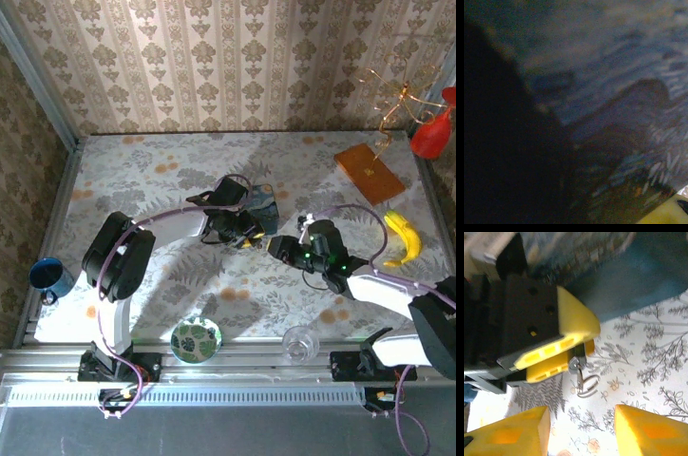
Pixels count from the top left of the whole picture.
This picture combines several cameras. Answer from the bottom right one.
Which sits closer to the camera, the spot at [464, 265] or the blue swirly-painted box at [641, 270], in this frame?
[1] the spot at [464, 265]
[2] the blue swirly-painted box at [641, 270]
2
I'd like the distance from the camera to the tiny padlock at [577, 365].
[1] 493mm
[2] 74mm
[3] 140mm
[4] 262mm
3
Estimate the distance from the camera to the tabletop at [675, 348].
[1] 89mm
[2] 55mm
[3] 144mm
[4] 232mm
3
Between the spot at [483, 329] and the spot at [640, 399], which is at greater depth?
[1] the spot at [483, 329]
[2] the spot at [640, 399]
2
